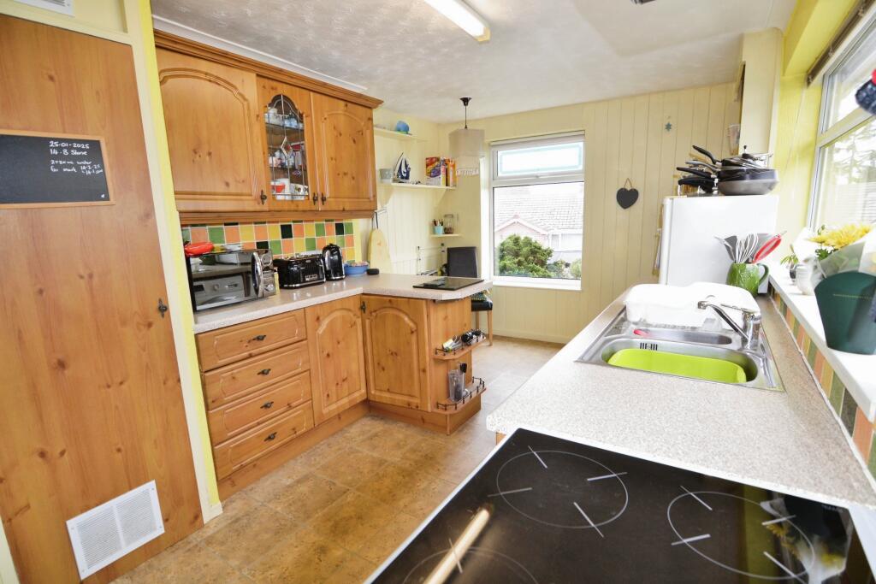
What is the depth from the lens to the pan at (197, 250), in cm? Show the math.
Edge pixels: (184, 249), (214, 248)
True span parallel to the image plane ≈ 15.7 cm
Span in pixels = √((214 − 184)² + (249 − 248)²) = 30 px
Focal length ≈ 390 px
Distance = focal length × true span / span in pixels = 390 × 15.7 / 30 = 204.1 cm
